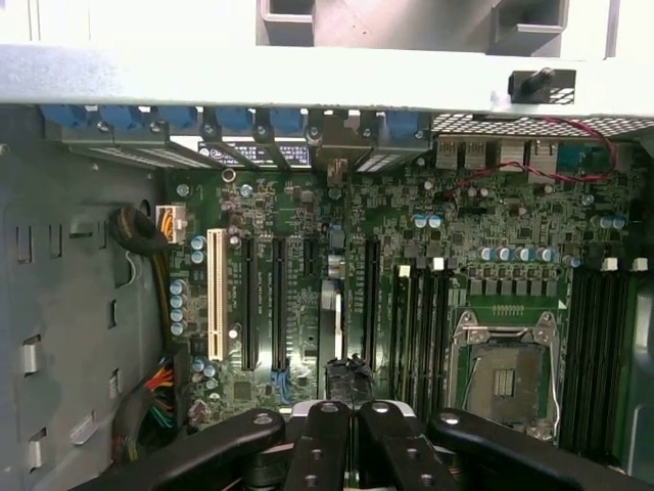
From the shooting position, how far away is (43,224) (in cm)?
15.7

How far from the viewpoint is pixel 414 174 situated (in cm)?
26.4

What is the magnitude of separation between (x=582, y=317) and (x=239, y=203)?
24.7 centimetres

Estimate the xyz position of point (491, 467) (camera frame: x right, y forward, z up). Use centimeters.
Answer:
(3.7, 9.0, -4.9)

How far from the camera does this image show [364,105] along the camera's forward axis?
0.115 m

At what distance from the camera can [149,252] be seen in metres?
0.213

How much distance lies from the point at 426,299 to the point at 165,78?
8.31 inches

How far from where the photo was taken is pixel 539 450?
8.6 centimetres

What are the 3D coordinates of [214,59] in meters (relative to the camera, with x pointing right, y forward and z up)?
(-0.031, 0.112, 0.053)

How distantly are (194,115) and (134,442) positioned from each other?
0.171 metres

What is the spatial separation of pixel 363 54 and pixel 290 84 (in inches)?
0.86

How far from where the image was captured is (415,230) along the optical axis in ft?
0.880

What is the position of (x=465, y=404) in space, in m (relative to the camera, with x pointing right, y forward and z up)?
(0.097, 0.280, -0.108)

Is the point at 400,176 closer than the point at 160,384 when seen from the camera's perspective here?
No

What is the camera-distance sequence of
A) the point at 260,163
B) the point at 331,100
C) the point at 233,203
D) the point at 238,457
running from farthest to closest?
the point at 233,203 > the point at 260,163 > the point at 331,100 > the point at 238,457

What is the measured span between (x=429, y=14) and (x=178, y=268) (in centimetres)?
23.9

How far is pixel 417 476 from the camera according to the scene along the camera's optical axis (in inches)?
2.93

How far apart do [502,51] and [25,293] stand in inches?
11.74

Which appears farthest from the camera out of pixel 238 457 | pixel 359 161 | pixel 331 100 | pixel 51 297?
pixel 359 161

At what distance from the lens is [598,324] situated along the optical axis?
0.275 meters

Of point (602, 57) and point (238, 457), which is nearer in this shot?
point (238, 457)

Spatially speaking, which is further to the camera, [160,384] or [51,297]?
[160,384]

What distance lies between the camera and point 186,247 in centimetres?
26.6
